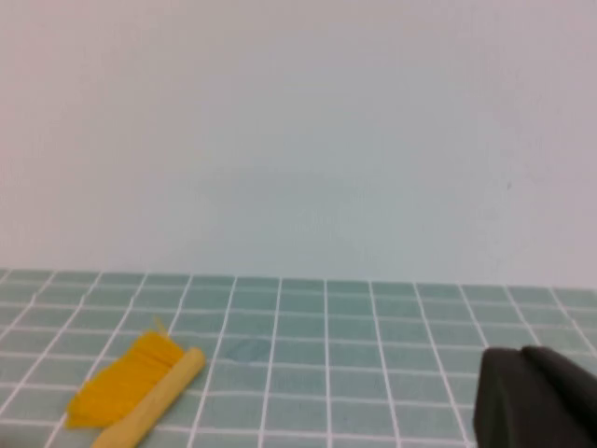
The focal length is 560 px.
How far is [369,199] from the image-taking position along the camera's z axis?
0.562m

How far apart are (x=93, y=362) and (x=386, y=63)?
35.5 cm

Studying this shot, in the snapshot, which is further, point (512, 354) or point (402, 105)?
point (402, 105)

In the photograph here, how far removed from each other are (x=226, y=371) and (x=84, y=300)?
18.3 cm

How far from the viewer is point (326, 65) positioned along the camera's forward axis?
0.501m

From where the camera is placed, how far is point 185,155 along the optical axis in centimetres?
54.6

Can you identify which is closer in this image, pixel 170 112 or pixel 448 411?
pixel 448 411

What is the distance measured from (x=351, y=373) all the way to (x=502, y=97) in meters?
0.279

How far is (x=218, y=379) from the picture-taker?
45.0 cm

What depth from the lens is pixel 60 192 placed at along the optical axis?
567 mm

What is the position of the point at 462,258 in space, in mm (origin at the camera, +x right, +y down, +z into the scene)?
(172, 22, 591)

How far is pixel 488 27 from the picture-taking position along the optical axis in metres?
0.484

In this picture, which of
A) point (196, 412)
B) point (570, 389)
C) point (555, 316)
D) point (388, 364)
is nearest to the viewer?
point (570, 389)

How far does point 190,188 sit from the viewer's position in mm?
562

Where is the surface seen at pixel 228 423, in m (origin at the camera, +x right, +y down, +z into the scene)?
(-0.049, 0.133, 0.406)

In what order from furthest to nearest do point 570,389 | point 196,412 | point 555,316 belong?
point 555,316 > point 196,412 > point 570,389

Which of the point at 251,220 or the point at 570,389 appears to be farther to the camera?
the point at 251,220

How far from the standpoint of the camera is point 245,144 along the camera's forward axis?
1.765 ft

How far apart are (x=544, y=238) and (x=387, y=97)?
220 mm

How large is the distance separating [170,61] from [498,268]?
38.5 centimetres

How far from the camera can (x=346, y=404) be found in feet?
1.405

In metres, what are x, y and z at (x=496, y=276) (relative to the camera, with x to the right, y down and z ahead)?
(0.210, 0.042, 0.599)

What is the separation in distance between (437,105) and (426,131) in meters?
0.025
